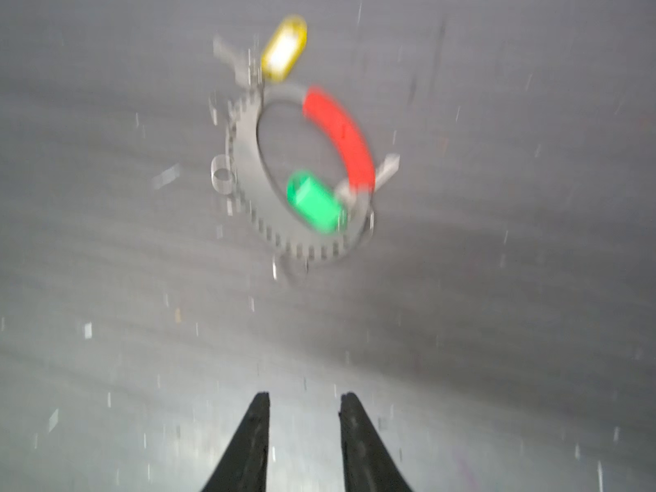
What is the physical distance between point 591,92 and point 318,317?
0.22 m

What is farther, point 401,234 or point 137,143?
point 137,143

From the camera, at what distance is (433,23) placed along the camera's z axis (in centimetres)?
21.2

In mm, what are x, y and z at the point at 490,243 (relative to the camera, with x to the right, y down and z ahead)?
(99, -1, 179)

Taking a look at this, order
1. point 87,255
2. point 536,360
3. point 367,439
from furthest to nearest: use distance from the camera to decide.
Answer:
point 87,255 → point 536,360 → point 367,439

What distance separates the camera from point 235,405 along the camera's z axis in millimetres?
167

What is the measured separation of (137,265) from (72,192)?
84 mm

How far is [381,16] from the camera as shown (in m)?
0.22

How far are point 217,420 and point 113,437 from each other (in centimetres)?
7.1

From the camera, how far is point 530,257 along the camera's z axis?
17.6cm

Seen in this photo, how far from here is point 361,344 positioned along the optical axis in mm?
171

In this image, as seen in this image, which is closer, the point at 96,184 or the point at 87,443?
the point at 87,443

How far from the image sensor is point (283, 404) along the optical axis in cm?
16.6

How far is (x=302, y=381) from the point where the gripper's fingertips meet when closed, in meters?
0.08

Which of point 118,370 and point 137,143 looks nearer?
point 118,370

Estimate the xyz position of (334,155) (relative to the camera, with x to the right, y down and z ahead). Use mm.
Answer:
(4, -60, 196)

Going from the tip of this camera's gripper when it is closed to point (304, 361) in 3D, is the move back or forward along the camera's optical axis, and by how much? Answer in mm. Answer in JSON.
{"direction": "forward", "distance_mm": 77}

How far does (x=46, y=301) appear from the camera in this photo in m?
0.19

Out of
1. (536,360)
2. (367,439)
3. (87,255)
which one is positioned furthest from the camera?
(87,255)

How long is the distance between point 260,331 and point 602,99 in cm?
26.0

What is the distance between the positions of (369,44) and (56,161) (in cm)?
26.3

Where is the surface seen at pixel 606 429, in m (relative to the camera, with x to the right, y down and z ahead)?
(0.146, 0.090, 0.157)

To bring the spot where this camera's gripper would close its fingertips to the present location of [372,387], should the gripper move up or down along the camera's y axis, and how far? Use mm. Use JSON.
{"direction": "down", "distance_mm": 28}

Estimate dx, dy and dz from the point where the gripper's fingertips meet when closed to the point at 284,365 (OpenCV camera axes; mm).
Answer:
(-19, 18, 77)

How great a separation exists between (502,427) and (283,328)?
0.13 metres

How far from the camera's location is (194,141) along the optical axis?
0.20 metres

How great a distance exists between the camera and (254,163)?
19.8 cm
